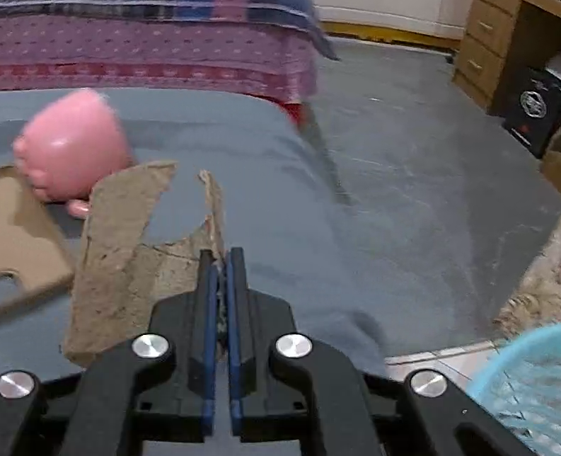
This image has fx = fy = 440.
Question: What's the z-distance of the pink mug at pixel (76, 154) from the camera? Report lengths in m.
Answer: 0.275 m

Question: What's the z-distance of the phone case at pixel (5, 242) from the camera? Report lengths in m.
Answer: 0.259 m

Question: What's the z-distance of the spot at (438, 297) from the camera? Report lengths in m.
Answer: 0.978 m

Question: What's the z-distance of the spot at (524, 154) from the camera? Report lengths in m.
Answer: 1.576 m

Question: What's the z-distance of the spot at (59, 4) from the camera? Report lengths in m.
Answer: 0.848 m

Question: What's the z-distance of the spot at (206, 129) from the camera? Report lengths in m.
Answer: 0.389 m

